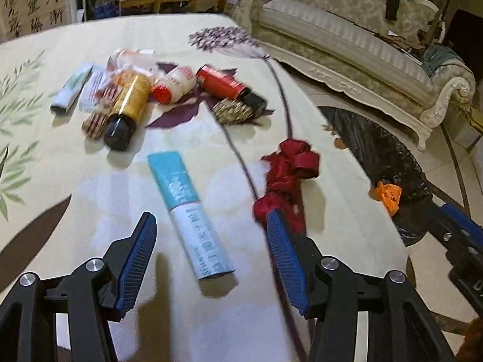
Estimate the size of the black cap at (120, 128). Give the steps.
Actual span: about 2.5 cm
Edge pixels: (113, 150), (124, 116)
Apparent span = sqrt((124 - 113)^2 + (150 - 116)^2) = 36 px
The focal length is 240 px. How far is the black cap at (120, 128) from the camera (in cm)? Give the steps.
Depth = focal length * actual span / apparent span = 240 * 2.5 / 36 = 16.7 cm
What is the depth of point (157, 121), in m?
0.196
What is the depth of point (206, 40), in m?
0.321
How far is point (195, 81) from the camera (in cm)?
22.0
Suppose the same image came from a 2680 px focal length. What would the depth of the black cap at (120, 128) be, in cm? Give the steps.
Depth = focal length * actual span / apparent span = 2680 * 2.5 / 36 = 186.1 cm
